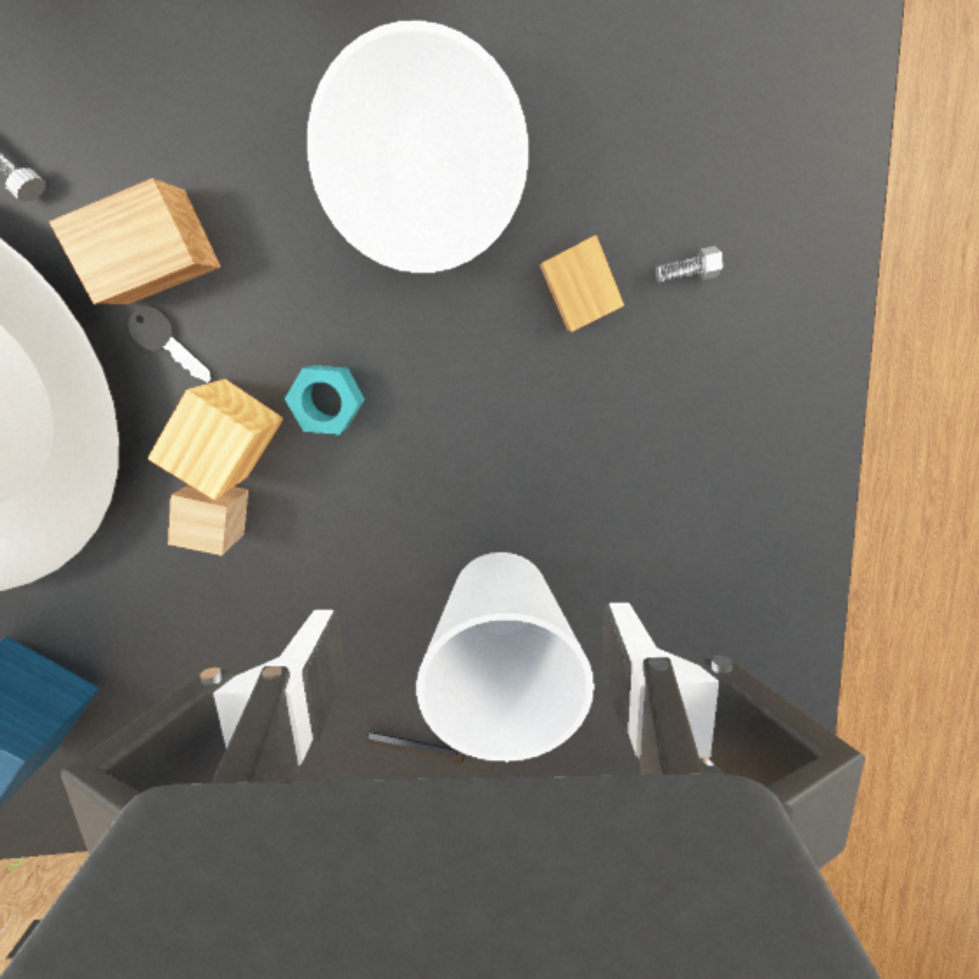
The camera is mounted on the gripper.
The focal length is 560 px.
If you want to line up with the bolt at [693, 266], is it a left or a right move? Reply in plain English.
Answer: It's right for the bolt at [693, 266].
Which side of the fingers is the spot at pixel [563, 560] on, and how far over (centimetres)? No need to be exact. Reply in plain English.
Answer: It's 5 centimeters right.
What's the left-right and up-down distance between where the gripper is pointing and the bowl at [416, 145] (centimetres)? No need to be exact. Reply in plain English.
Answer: Shift 3 centimeters left and 17 centimeters up.
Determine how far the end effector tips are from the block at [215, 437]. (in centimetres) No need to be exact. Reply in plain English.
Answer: About 17 centimeters from the block at [215, 437].
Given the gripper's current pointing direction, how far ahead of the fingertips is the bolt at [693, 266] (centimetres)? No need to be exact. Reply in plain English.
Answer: About 14 centimeters.
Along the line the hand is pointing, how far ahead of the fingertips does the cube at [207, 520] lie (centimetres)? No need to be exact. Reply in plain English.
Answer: 12 centimeters.
